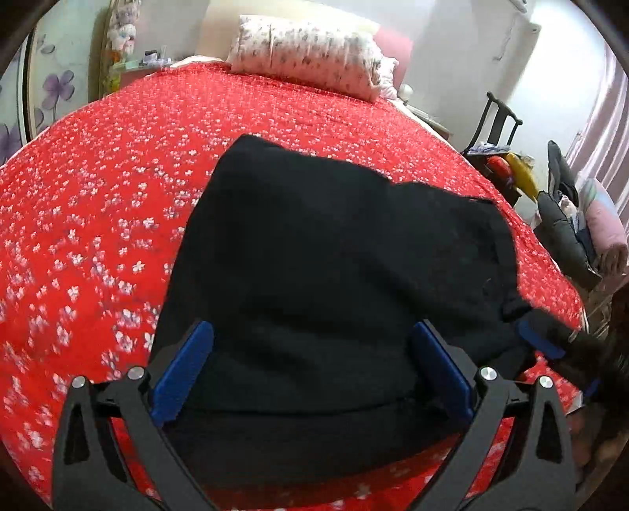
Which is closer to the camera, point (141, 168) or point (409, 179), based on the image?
point (141, 168)

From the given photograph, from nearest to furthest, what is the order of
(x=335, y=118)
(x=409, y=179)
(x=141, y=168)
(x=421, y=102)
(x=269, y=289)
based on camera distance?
(x=269, y=289), (x=141, y=168), (x=409, y=179), (x=335, y=118), (x=421, y=102)

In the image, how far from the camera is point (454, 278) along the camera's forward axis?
153 mm

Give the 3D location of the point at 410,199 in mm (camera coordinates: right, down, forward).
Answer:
(80, -47, 185)

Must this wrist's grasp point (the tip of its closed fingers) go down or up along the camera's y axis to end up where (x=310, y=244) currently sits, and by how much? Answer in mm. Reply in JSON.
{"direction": "up", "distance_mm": 42}

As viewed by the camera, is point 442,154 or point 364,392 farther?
point 442,154

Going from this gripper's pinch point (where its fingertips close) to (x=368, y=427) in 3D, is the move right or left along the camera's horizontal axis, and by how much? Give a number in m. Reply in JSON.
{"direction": "right", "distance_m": 0.027}

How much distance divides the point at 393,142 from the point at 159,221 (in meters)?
0.56

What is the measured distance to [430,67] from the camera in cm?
134.6

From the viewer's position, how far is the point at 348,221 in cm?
15.3

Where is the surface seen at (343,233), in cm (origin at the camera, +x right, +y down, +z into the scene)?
(1.8, -1.4, 14.7)

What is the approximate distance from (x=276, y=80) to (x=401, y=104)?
0.93 meters

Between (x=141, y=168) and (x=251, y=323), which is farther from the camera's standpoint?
(x=141, y=168)

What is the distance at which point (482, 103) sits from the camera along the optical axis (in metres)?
1.52

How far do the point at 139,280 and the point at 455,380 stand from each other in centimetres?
17.6

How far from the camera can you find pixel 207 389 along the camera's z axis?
0.10 meters

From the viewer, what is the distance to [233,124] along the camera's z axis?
355 millimetres

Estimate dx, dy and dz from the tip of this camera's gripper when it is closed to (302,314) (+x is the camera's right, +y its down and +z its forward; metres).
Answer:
(-0.006, -0.005, -0.007)

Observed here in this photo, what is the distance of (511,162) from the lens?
1123 mm

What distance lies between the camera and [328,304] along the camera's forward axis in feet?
0.41

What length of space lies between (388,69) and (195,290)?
1801 mm

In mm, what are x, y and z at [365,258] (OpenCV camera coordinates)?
(31, 2, 143)

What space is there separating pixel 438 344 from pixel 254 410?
8.8 centimetres

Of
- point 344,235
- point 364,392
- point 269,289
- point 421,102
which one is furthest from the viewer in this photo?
point 421,102

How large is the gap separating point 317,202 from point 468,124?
7.989 feet

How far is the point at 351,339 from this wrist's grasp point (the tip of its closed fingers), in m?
0.02

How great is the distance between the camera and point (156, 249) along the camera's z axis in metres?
0.15
